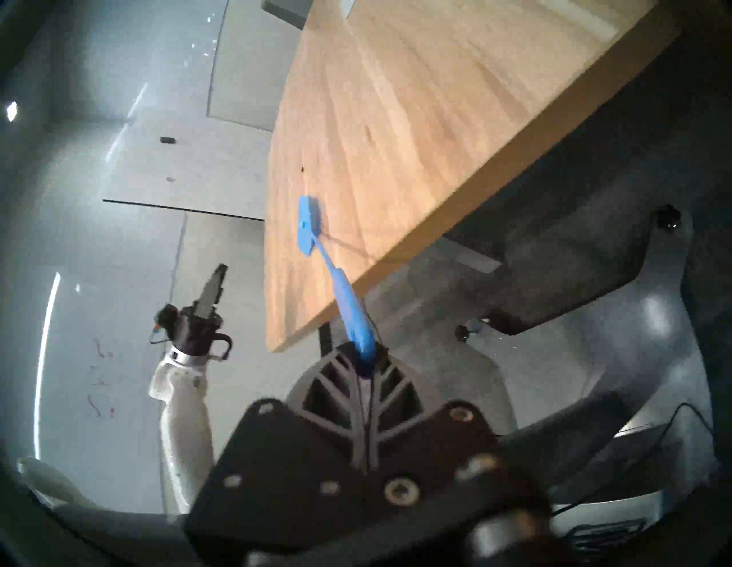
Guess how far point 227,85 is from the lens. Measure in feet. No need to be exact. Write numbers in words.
Eight feet
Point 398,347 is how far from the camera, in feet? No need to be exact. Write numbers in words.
Five feet
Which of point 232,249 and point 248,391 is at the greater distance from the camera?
Point 232,249
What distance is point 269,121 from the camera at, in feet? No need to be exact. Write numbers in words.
Nine feet
